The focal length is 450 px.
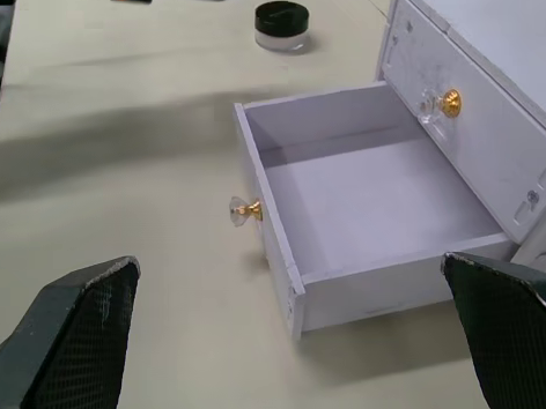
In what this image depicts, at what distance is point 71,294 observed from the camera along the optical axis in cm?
7.2

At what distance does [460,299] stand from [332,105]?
0.24 m

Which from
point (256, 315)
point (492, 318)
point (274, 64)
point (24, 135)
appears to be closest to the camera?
point (492, 318)

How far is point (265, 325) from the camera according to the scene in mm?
256

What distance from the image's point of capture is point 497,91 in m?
0.21

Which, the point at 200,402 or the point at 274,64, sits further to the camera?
the point at 274,64

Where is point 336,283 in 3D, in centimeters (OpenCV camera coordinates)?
(3.1, 3.9, 22.2)

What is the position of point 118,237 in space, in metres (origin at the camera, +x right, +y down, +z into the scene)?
(-0.102, 0.022, 0.296)

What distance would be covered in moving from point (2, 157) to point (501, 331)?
0.37 meters

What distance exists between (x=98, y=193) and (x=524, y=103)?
0.27 metres

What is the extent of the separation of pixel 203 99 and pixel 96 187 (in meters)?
0.13

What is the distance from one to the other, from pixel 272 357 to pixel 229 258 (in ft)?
0.23

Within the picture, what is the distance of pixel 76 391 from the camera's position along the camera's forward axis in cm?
6.5

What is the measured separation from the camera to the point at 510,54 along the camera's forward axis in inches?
8.76

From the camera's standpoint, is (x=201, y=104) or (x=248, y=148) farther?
(x=201, y=104)

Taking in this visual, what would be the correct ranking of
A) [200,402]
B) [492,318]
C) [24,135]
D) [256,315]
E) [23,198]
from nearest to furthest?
[492,318] < [200,402] < [256,315] < [23,198] < [24,135]

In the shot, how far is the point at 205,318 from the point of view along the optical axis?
0.26 metres

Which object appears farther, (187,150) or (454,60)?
(187,150)

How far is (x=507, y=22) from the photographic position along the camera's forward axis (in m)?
0.25

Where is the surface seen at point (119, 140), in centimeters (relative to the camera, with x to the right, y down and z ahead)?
(-12.3, -5.1, 36.3)

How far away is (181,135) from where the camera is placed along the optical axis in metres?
0.37

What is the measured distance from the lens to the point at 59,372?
0.200 feet

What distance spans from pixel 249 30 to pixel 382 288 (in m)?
0.35
